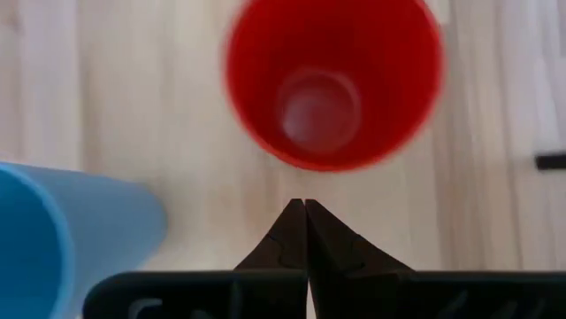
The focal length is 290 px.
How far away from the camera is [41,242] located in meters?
0.163

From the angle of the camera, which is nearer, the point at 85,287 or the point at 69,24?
the point at 85,287

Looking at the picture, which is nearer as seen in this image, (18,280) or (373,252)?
(373,252)

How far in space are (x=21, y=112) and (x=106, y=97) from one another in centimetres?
6.6

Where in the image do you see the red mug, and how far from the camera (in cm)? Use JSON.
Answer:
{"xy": [334, 80], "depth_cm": 17.2}

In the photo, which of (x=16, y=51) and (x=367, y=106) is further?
(x=16, y=51)

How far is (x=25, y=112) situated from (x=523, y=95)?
1.170ft

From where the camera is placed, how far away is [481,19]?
0.649 ft

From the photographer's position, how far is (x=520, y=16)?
0.645 feet

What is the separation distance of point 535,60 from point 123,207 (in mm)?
276

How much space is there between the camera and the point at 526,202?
0.189m

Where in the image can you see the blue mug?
(52, 239)

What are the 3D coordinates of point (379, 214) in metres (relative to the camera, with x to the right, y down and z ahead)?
(0.066, 0.036, 0.194)

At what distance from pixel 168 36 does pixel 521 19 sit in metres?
0.249

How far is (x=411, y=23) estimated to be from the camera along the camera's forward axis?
11.2cm

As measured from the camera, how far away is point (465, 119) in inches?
7.66

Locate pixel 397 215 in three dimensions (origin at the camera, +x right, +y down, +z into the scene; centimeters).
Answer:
(7.8, 3.6, 19.3)

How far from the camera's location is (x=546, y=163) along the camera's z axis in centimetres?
18.7

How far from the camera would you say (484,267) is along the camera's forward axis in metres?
0.188
